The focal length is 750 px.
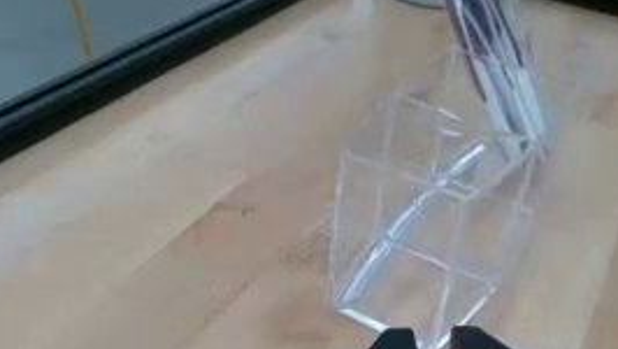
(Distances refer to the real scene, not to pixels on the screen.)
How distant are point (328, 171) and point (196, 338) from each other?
14.6 cm

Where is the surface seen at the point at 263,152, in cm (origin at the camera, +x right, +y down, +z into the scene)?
(-2.5, -1.2, 43.0)

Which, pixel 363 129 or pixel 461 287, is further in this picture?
pixel 363 129

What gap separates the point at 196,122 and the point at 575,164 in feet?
0.746

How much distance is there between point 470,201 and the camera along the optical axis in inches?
15.67

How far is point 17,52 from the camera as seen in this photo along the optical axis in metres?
2.543

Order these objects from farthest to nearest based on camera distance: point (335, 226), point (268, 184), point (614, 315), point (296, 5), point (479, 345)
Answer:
point (296, 5), point (268, 184), point (335, 226), point (614, 315), point (479, 345)

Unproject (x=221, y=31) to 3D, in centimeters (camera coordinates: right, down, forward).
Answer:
(-6.1, -10.2, 55.4)

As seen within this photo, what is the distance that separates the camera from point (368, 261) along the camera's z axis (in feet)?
1.153

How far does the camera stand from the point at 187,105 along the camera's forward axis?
0.469 metres

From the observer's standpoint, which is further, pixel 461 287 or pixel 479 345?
pixel 461 287

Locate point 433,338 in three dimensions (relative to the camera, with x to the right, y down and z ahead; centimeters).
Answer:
(5.2, 6.9, 30.8)

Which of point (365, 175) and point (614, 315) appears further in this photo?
point (365, 175)

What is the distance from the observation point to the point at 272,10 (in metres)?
0.607

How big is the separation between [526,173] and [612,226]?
0.056m

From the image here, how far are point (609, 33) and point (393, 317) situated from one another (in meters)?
0.422

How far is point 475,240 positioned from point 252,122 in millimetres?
159

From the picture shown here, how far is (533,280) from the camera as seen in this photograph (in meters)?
0.348

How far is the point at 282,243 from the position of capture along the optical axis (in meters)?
0.359

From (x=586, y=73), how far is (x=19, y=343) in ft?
1.441

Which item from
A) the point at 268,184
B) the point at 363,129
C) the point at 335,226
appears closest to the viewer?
the point at 335,226

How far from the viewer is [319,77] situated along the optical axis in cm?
51.6

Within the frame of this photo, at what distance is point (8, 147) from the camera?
405 mm
